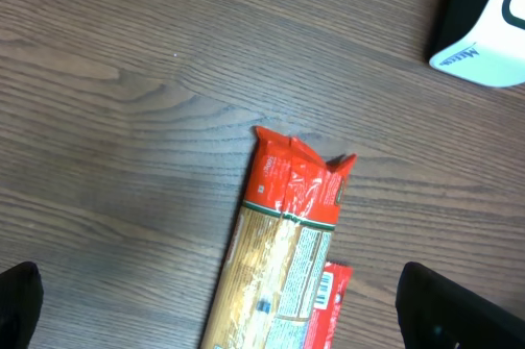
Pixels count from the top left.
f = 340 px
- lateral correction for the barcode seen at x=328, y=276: right
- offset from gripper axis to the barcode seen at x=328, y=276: right 10.3 cm, down 15.4 cm
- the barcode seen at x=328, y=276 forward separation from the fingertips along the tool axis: 15.8 cm
